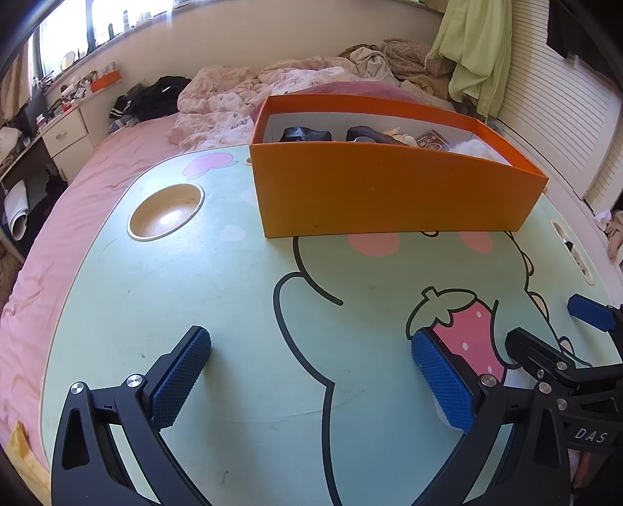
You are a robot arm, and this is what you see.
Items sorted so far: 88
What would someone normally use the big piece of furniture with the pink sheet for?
It's a bed, normally used for sleeping or resting.
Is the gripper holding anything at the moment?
No, nothing
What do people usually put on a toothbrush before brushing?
Toothpaste
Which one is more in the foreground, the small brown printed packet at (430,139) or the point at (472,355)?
point at (472,355)
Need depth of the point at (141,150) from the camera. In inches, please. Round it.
24
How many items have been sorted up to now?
88 items
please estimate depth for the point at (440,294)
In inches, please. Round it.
5
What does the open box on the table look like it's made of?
It looks like it's made of cardboard.
